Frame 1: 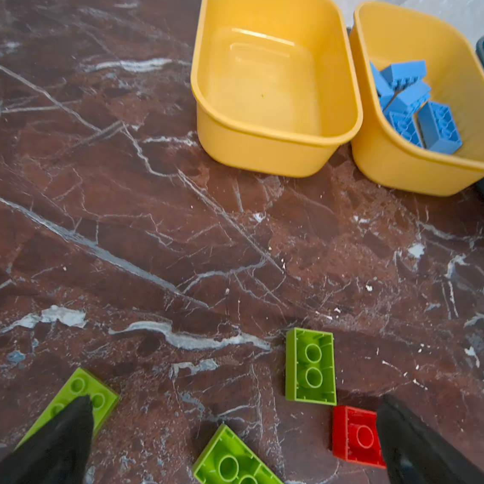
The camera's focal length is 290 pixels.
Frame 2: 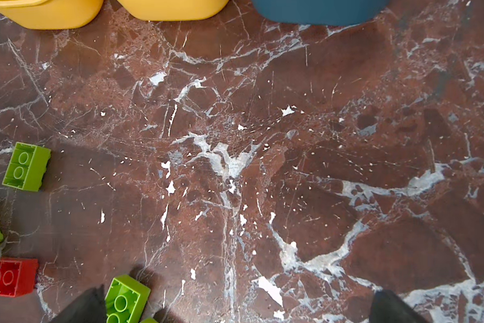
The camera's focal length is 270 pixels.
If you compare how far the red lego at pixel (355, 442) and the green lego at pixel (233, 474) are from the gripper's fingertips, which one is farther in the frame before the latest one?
red lego
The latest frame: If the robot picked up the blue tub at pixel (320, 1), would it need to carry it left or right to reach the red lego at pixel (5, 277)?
left
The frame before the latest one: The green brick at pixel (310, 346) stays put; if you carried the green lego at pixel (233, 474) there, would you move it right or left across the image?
right
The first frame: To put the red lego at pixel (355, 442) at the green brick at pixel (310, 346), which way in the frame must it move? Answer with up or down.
up
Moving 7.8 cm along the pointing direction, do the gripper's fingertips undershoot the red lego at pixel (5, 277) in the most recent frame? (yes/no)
Yes
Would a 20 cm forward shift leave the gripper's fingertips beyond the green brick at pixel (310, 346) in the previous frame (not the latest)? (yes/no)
Yes
